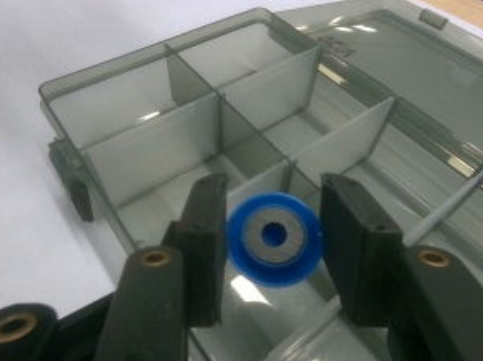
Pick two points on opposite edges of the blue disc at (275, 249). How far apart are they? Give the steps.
Actual size ≈ 2.3 cm
Endpoints: (275, 193), (275, 286)
Size in the image = 286 − 193 = 93 px
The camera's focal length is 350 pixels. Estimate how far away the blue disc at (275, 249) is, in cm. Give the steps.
Depth = focal length × actual size ÷ size in the image = 350 × 2.3 ÷ 93 = 8.7 cm
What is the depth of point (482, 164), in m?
0.137
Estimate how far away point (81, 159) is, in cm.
13.1
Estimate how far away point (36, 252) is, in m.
0.151
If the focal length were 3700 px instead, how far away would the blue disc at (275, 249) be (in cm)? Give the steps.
Depth = focal length × actual size ÷ size in the image = 3700 × 2.3 ÷ 93 = 91.5 cm
